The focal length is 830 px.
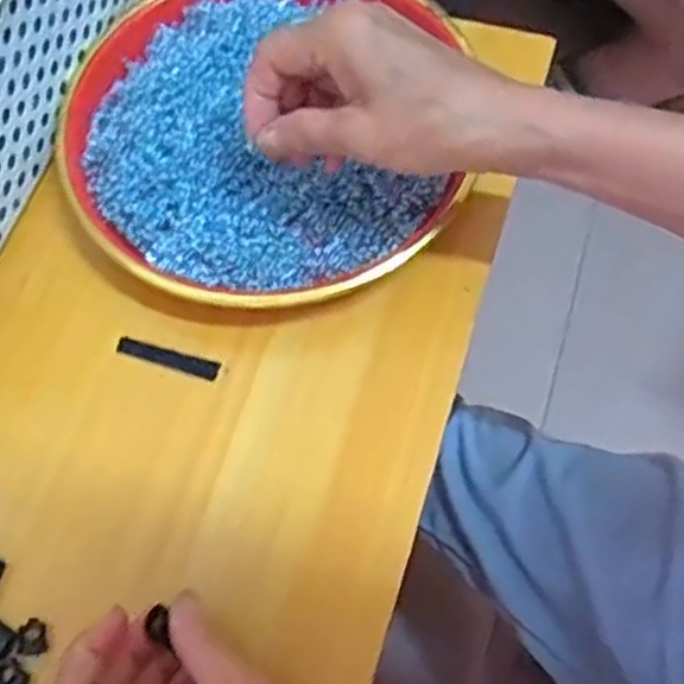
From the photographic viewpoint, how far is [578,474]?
0.563 m

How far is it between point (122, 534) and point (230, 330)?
4.34 inches

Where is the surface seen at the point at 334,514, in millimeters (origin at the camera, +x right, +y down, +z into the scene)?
(-3, 78, 376)

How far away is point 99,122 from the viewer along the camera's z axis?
0.447m

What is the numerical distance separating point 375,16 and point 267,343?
0.157 meters

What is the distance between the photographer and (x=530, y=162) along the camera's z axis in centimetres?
33.9

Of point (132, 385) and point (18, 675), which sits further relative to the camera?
point (132, 385)

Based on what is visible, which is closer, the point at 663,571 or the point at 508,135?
the point at 508,135

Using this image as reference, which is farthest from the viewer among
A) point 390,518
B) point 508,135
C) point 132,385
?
point 132,385

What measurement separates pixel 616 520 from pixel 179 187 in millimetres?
341

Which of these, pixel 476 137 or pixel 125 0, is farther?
pixel 125 0

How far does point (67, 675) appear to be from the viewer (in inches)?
11.52

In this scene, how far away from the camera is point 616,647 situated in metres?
0.505

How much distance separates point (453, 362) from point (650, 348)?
0.589 m

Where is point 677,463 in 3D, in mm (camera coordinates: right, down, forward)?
(223, 81, 552)

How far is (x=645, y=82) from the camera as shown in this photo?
103.1cm

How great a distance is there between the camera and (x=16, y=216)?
441 millimetres

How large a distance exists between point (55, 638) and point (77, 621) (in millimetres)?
12

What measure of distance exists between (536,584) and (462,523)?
0.228 feet

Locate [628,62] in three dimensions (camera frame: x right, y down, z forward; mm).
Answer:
(346, -338, 1013)

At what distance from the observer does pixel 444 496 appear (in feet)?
2.007

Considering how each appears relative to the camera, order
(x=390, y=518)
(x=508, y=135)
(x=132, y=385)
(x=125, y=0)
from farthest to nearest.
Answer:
(x=125, y=0)
(x=132, y=385)
(x=390, y=518)
(x=508, y=135)

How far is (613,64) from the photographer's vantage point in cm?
102.2
